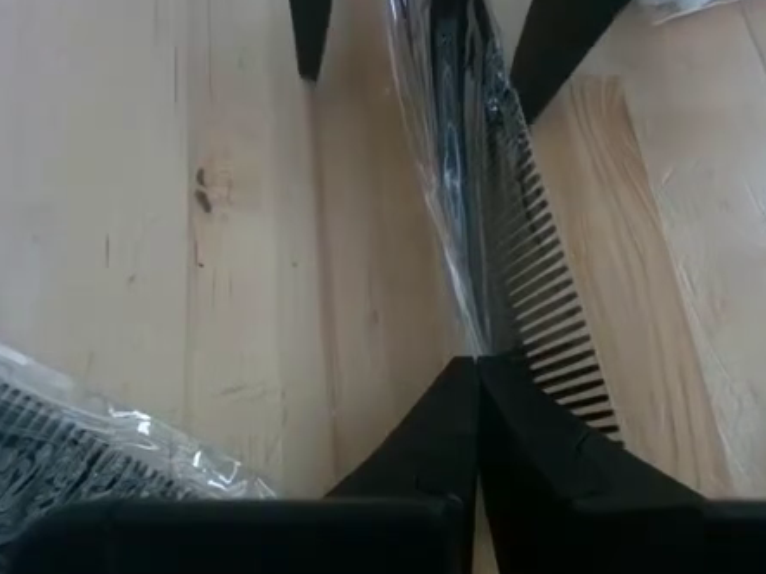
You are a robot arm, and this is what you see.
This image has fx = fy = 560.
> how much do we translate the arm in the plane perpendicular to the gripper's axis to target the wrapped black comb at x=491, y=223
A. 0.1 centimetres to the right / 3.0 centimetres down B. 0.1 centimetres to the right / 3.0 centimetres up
B.
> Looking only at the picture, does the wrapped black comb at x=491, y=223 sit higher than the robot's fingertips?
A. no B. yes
B.
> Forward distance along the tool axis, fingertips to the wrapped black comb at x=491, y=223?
0.6 centimetres
